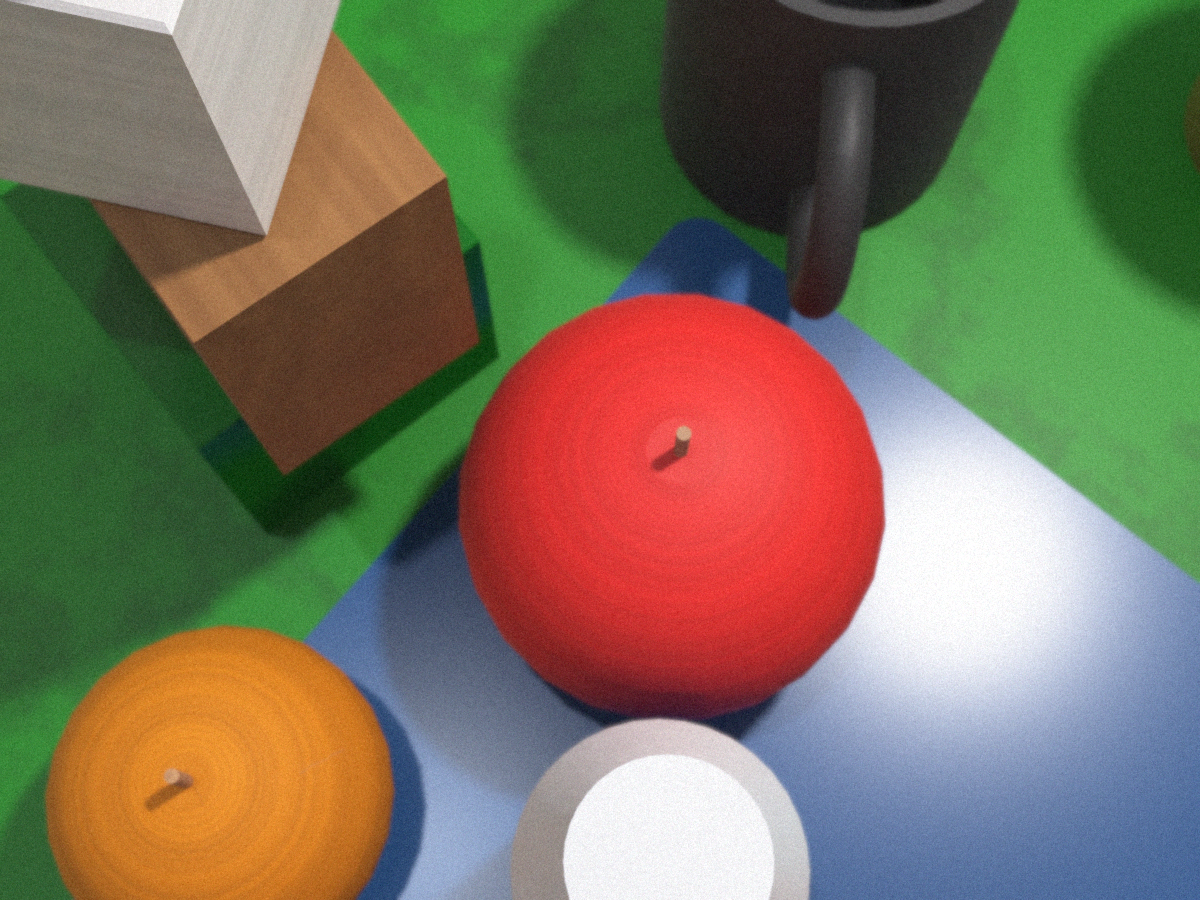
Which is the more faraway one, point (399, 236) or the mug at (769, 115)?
the mug at (769, 115)
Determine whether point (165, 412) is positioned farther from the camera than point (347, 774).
yes
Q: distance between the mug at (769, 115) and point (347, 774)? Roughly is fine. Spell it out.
fifteen centimetres
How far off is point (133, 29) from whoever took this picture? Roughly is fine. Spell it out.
eighteen centimetres
